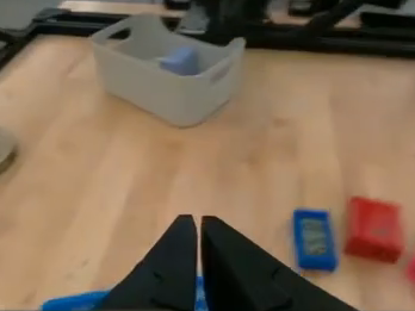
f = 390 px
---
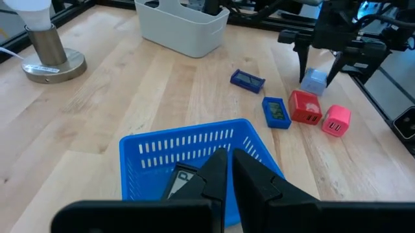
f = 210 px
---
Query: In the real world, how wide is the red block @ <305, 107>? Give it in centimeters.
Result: 5.4
